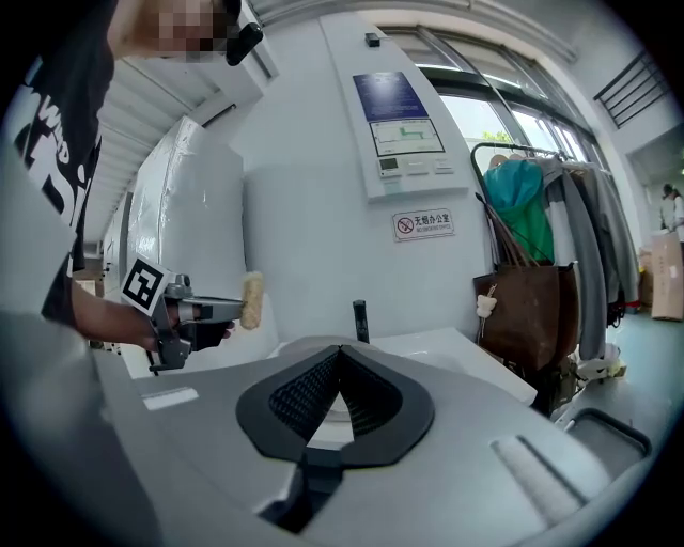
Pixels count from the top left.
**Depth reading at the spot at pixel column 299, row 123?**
67.9 cm.

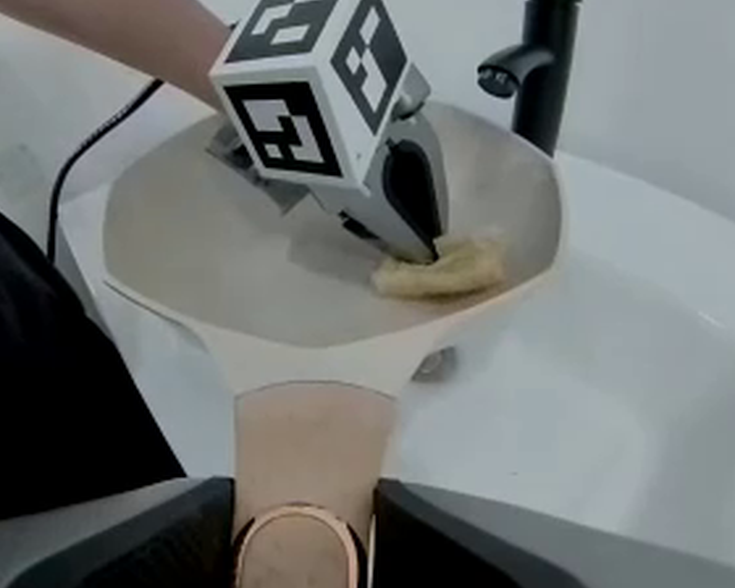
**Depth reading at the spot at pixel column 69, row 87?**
35.8 cm.

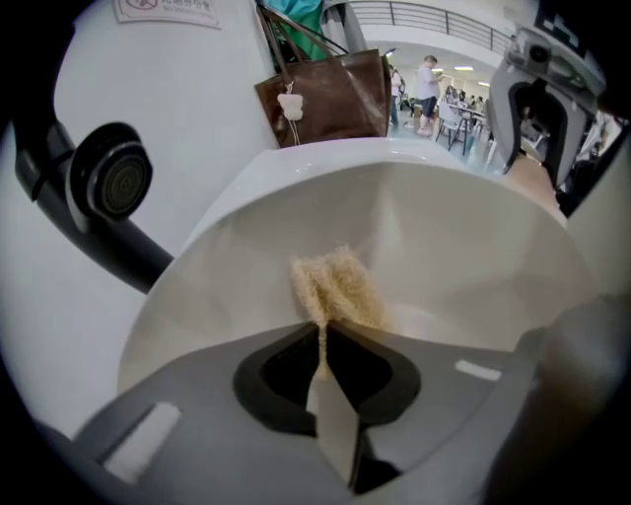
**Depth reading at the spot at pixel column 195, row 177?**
18.6 cm.

